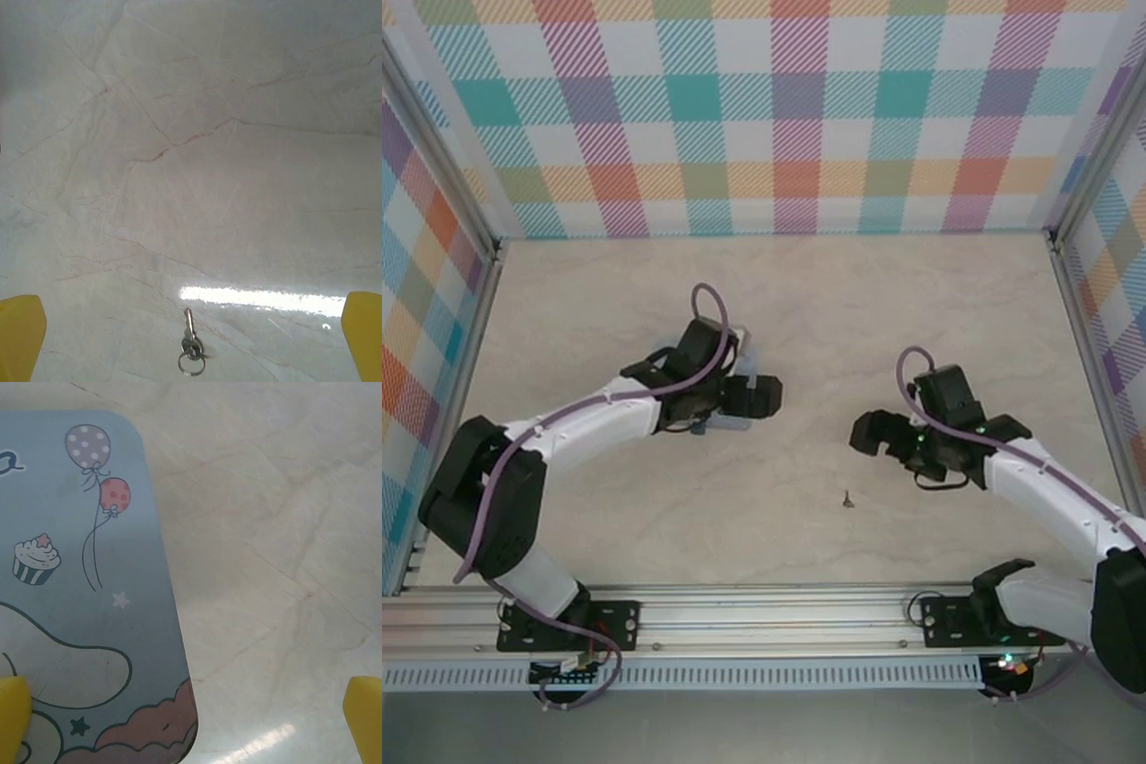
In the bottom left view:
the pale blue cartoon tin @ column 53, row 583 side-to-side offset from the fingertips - Left: 4 centimetres.
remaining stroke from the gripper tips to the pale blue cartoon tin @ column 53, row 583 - 2 centimetres.
